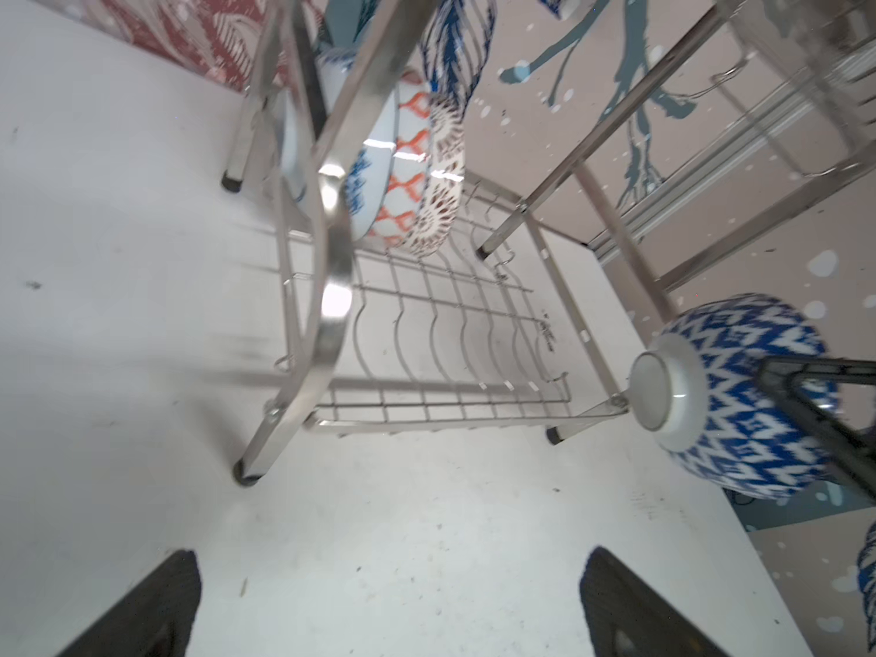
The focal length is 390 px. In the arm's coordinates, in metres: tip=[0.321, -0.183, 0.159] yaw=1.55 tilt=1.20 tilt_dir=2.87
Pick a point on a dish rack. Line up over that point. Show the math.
Dish rack: at (336, 304)
Spot straight below the gripper: (224, 622)
Gap right in the picture ≈ -0.015 m, ignoring height (the point only appears right of the landing spot because of the viewpoint)
Gap up in the picture ≈ 0.080 m
Picture right, in the arm's axes = (cos(yaw), sin(yaw)) = (cos(1.55), sin(1.55)) = (0.021, 1.000)
Picture up, in the arm's axes = (-sin(yaw), cos(yaw)) = (-1.000, 0.021)
Move = gap right * picture right + gap up * picture up = -0.015 * (0.021, 1.000) + 0.080 * (-1.000, 0.021) = (-0.080, -0.013) m
Goal = tip + move = (0.321, -0.183) + (-0.080, -0.013) = (0.241, -0.196) m
Distance to move = sqrt((-0.080)^2 + (-0.013)^2) = 0.081 m
Lined up before the move (within 0.02 m)? 0.081 >= 0.02, so no
